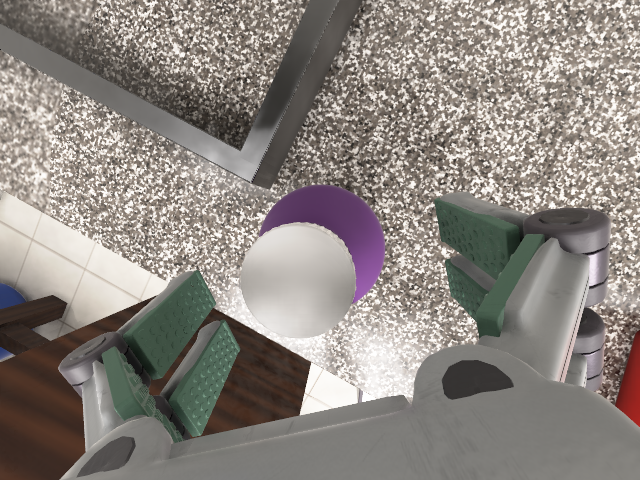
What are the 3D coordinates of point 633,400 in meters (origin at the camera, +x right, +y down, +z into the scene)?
(0.423, 0.216, 0.352)

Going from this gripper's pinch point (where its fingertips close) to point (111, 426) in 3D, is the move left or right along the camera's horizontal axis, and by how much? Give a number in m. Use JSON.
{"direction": "left", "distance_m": 0.045}

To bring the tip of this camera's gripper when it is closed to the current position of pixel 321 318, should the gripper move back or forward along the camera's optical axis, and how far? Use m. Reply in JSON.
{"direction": "back", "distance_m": 0.035}

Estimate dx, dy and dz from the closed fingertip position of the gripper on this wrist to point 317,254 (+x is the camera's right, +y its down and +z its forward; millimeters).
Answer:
(-4, -16, -37)

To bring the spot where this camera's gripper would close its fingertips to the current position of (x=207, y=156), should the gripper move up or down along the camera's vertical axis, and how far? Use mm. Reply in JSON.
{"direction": "up", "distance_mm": 121}

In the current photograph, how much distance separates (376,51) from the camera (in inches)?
14.17

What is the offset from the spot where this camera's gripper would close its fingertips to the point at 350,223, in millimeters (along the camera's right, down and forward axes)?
(14, -30, 22)

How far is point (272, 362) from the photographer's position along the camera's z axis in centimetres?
70.4

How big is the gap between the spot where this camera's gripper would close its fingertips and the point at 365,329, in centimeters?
30.3

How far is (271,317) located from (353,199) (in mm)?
98

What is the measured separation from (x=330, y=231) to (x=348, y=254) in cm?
1.2

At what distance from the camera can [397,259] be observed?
0.39 m

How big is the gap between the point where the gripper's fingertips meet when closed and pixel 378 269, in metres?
0.06

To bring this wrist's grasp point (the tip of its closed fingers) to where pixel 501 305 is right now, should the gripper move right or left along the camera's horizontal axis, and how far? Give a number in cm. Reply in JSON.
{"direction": "right", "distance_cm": 2.9}

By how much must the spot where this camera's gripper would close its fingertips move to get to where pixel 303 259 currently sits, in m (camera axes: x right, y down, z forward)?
(-0.009, -0.014, -0.036)

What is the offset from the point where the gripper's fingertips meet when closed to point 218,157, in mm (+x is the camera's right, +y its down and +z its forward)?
(-125, -120, 186)

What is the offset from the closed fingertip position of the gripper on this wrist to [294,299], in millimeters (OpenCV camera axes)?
(-12, 1, -35)

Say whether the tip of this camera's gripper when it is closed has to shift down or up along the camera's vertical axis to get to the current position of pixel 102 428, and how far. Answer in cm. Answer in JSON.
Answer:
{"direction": "down", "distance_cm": 1.8}

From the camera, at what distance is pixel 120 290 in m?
1.43
